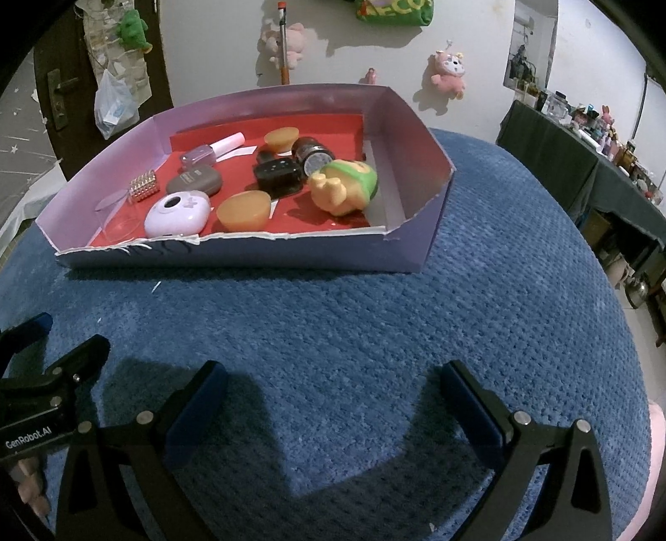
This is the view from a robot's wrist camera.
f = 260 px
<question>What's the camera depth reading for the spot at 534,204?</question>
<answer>8.4 inches.</answer>
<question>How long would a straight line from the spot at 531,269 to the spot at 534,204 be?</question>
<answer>It comes to 4.8 inches.</answer>
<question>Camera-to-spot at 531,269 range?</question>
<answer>Depth: 5.9 inches.</answer>
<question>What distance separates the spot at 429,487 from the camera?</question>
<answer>The depth is 2.8 inches.</answer>
